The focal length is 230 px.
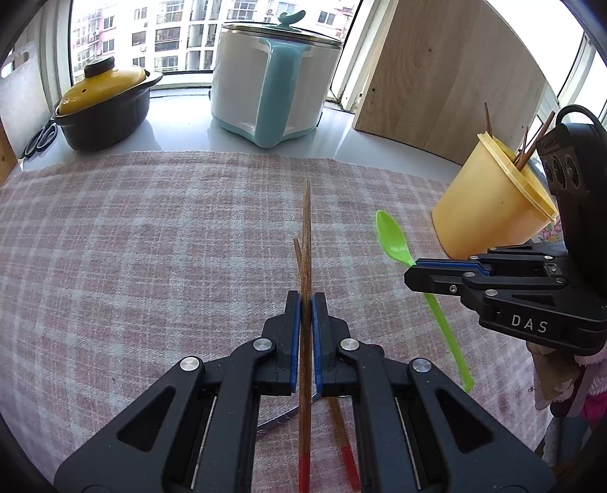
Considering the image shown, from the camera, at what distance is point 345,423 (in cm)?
12.9

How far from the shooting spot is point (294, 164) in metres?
0.273

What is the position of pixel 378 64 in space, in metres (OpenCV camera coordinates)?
(0.123, -0.291, 0.293)

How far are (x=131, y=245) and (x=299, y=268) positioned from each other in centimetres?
15.1

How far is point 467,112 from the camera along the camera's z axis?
0.362m

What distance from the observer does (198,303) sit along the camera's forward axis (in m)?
0.155

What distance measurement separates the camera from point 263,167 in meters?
0.256

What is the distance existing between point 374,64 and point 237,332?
422 millimetres

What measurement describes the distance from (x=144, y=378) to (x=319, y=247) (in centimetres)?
18.2

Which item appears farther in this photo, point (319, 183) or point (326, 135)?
point (326, 135)

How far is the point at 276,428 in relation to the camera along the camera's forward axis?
0.118 m

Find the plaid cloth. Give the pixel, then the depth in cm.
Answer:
[152,235], 17.3 cm

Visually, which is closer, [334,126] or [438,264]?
[438,264]

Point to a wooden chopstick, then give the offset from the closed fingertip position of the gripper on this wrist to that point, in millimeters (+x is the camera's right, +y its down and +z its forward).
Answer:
[306, 235], offset (2, -37, 19)

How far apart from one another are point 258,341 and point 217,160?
22.6cm

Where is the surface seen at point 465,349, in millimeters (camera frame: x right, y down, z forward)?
(172, 118, 185)

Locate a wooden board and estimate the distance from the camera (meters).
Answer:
[448, 76], 0.302 meters

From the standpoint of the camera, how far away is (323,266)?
0.663 ft

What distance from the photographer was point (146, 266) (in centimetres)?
15.7

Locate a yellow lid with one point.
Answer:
(109,87)

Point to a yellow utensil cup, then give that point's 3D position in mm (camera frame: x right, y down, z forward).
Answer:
[489, 205], at (193, -36, 185)

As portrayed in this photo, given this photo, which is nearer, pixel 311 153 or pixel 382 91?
pixel 311 153
